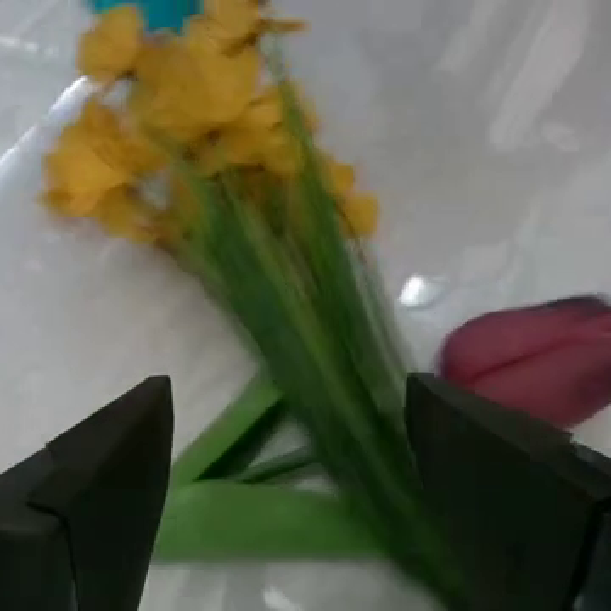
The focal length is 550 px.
**Cutting the print down the middle and keeping only the right piece, would you still have most of the yellow spray?
[A] no [B] yes**
[A] no

**Would cropping away the right half of the photo leave the yellow spray in it?
[A] yes [B] no**
[A] yes

